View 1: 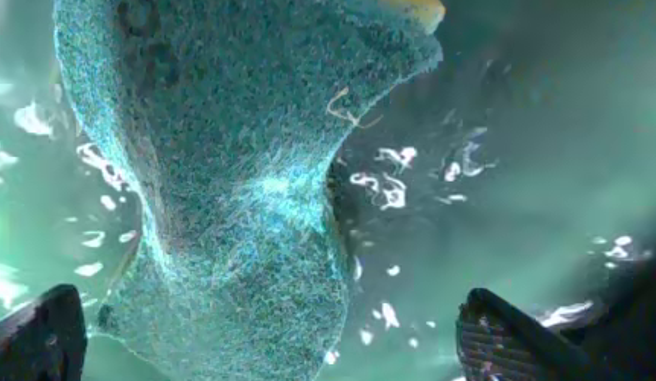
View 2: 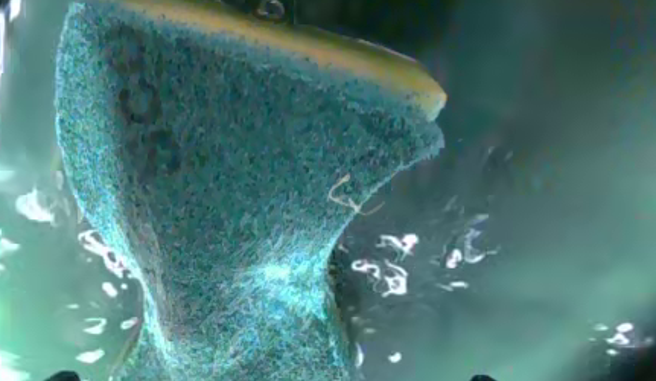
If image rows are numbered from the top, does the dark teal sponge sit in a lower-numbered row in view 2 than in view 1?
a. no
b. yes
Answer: a
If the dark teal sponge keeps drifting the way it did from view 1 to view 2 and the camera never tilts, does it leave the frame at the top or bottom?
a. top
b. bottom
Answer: b
